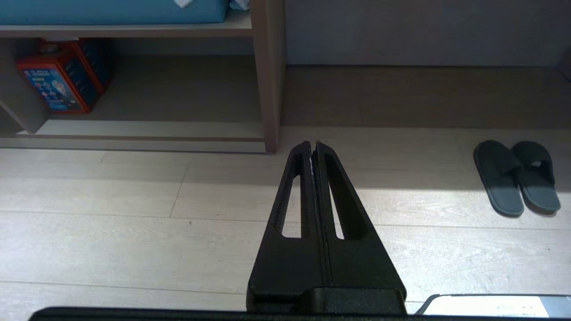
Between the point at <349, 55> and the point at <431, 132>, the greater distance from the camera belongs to the point at <349, 55>.
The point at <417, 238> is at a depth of 30 inches.
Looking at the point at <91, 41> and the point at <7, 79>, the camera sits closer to the point at <7, 79>.
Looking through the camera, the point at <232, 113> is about 39 inches away.
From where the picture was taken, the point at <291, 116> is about 43 inches away.
